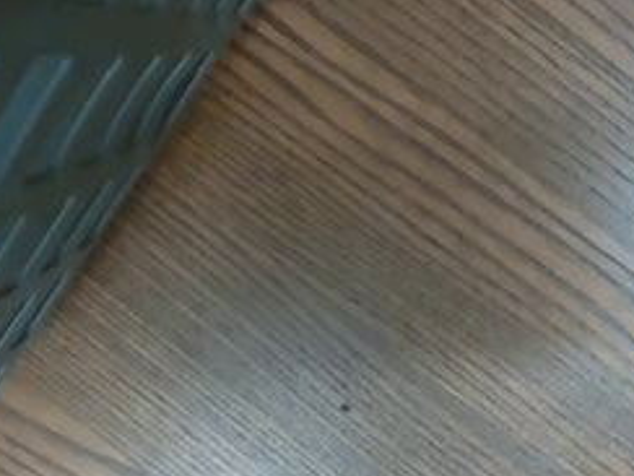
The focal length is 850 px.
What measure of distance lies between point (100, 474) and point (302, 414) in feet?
0.267

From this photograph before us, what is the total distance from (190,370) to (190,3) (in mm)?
146

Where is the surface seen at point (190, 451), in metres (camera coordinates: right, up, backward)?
(-0.044, -0.076, -0.298)

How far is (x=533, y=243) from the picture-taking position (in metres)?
0.260

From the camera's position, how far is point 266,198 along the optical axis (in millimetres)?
278

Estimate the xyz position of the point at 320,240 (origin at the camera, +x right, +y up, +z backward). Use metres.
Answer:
(0.002, -0.001, -0.276)

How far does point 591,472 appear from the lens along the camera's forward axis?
0.873 feet

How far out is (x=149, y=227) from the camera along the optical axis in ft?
0.947

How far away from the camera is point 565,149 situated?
254 millimetres

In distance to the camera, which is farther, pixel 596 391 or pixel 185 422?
pixel 185 422

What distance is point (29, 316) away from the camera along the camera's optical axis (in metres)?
0.241

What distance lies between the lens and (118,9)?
14.9cm

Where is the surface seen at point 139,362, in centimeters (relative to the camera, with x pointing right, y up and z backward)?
(-6.1, -4.4, -29.7)

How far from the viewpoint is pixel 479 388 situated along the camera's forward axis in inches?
10.65

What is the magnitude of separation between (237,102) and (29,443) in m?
0.147

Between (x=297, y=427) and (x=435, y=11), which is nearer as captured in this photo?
(x=435, y=11)

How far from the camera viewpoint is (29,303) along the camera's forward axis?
23.1cm

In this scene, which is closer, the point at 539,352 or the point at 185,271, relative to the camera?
the point at 539,352

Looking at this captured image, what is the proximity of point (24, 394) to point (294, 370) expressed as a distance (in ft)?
0.333

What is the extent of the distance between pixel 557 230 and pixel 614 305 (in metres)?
0.030

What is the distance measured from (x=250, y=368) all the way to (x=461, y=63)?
0.121 m
